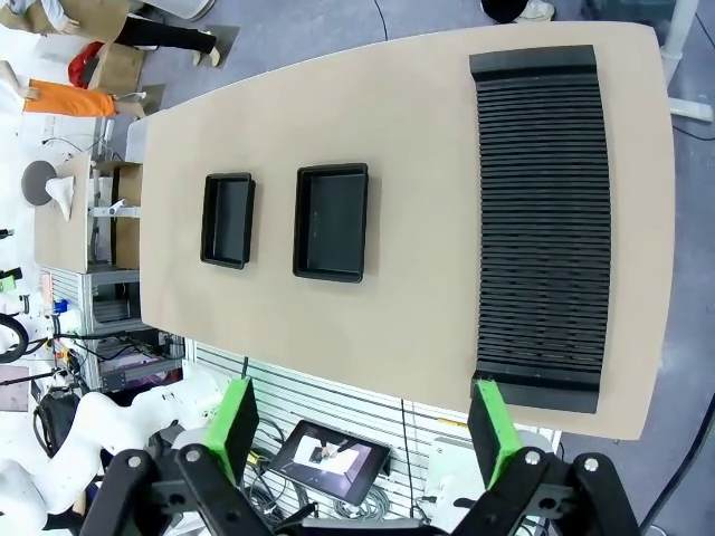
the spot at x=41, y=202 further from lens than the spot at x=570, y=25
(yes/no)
Yes.
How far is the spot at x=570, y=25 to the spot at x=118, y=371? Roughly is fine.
234 centimetres.
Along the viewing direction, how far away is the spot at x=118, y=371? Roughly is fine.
188 centimetres.
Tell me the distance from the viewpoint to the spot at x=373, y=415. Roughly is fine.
82 centimetres.
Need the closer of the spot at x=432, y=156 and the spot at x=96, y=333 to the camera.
The spot at x=432, y=156.
